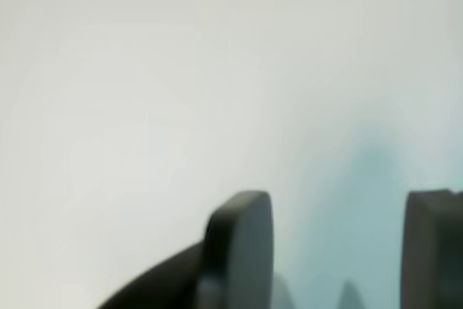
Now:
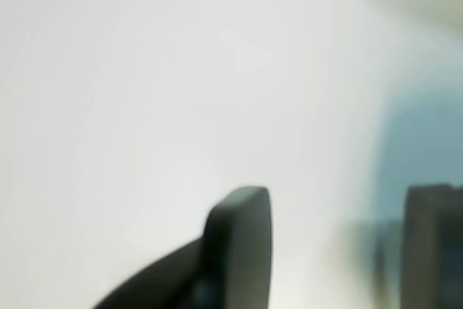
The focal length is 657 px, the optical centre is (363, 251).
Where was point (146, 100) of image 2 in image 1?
out of view
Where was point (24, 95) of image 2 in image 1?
out of view
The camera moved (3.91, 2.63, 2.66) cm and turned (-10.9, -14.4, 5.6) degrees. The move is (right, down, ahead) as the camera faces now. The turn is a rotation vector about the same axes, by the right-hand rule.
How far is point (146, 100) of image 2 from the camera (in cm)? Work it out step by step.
Match in image 1: out of view, so can't triangulate
Depth by eye ~ 17.8 cm
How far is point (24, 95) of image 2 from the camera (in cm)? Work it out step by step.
Match in image 1: out of view, so can't triangulate
Depth by eye ~ 18.0 cm
